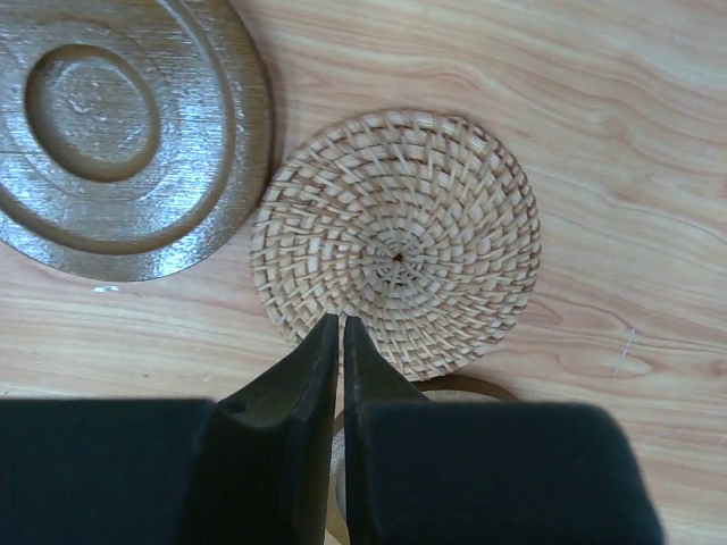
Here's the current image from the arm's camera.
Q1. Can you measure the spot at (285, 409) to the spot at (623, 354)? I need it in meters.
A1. 0.170

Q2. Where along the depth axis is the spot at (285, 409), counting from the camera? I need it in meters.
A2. 0.074

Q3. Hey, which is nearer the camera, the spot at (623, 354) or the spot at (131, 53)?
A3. spot at (131, 53)

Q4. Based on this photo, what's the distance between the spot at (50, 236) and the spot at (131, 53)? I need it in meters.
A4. 0.068

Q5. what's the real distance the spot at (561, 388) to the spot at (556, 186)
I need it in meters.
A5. 0.092

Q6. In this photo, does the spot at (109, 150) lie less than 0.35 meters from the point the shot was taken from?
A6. Yes

